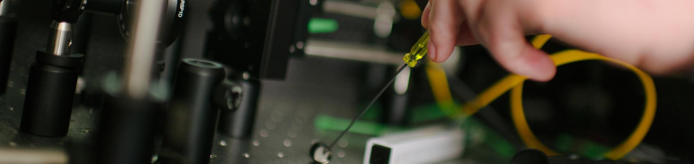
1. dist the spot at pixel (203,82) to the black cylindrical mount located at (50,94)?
130 millimeters.
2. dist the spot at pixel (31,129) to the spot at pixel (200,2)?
344 millimeters.
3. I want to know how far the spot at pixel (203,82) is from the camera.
647 millimeters.
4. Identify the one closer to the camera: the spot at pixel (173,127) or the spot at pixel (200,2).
The spot at pixel (173,127).
